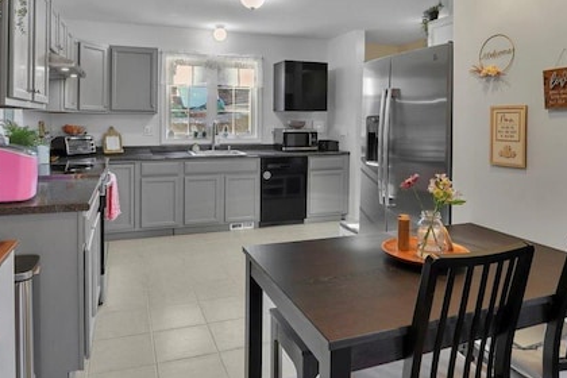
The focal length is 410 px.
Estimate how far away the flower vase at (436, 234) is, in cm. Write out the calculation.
Edges: (424, 210), (424, 258)
True size ~ 18.4 cm
Size in pixels = 258 - 210 = 48 px
Depth = focal length * true size / size in pixels = 410 * 18.4 / 48 = 157.2 cm
